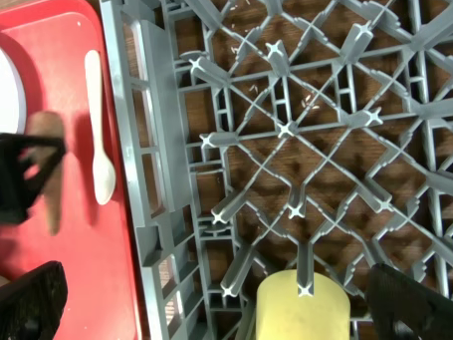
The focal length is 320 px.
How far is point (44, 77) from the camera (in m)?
0.360
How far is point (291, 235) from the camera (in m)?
0.289
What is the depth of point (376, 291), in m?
0.090
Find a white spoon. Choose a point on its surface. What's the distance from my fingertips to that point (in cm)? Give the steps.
Where the fingertips would meet: pixel (215, 278), depth ≈ 9.5 cm
White spoon: pixel (105, 179), depth ≈ 33.4 cm
Forward = object depth − fingertip depth = 33.4 − 9.5 = 23.9 cm
Right of the fingertips ≈ -11.4 cm
Down from the fingertips ≈ -1.4 cm
Distance = √(forward² + right² + down²) = √(23.9² + (-11.4)² + (-1.4)²) = 26.5 cm
